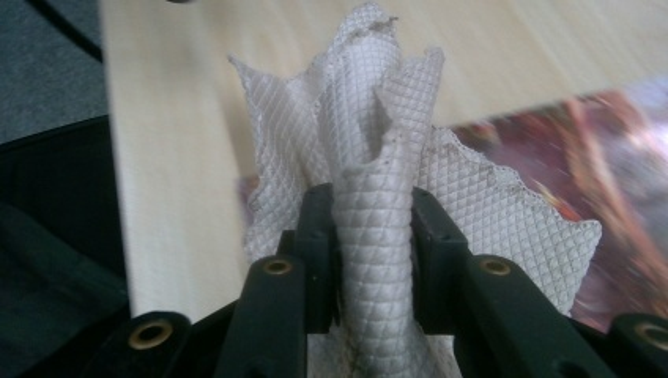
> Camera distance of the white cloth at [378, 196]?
74 millimetres
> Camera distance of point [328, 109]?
99 millimetres
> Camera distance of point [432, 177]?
101 millimetres
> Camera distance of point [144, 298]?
110 millimetres
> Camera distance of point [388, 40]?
114 millimetres
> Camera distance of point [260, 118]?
105 millimetres
